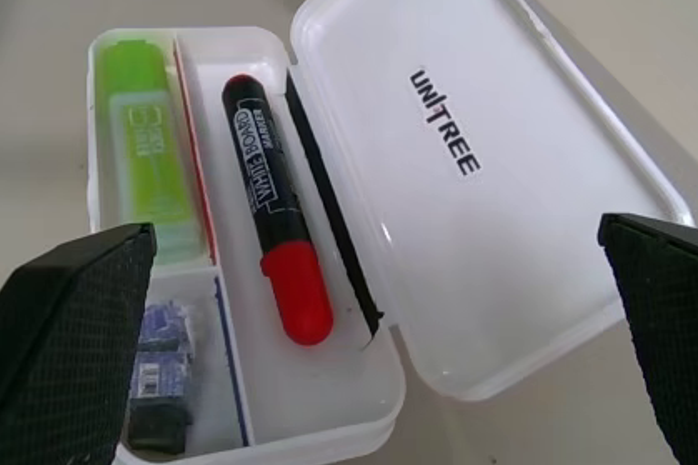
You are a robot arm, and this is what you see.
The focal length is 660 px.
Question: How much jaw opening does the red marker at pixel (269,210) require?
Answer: Around 0.6 inches.

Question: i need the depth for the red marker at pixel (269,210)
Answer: Around 9.4 inches.

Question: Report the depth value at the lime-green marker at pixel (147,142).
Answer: Around 9.6 inches.

